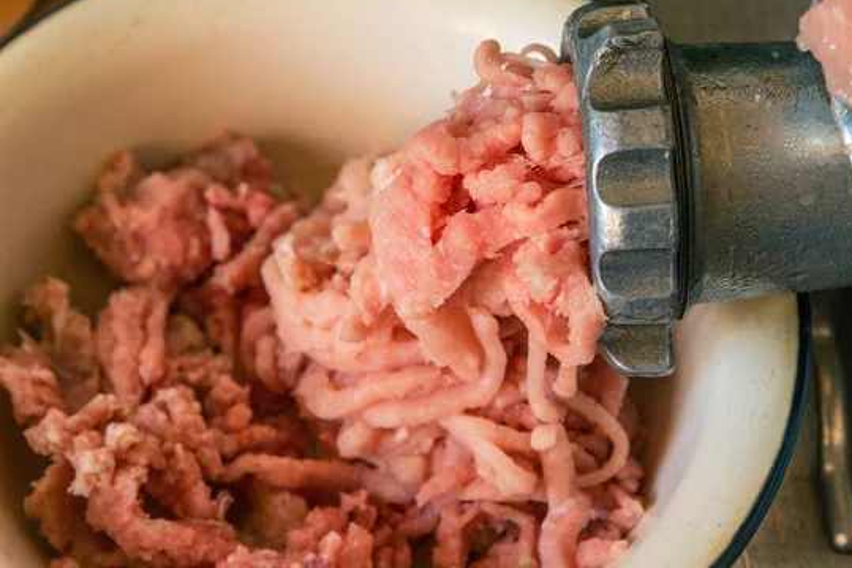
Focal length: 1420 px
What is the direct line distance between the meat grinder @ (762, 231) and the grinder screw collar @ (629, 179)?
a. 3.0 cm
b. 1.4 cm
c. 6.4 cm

a.

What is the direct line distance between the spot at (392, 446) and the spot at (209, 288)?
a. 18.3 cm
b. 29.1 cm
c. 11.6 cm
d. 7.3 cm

d.

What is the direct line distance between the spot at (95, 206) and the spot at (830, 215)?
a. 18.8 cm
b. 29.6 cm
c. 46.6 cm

a.

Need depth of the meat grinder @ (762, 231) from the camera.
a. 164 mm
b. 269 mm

b.

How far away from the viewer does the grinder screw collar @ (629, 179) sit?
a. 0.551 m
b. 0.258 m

b.

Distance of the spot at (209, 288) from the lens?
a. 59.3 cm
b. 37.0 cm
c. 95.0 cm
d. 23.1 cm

b.

